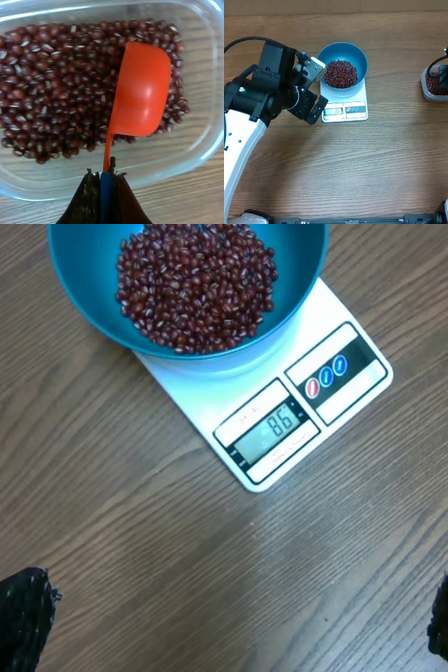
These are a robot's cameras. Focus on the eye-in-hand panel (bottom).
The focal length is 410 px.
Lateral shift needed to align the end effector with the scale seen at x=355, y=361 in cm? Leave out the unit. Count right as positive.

8.3

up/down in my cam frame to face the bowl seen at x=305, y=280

up

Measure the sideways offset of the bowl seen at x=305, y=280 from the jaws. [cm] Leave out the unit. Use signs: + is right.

3.5

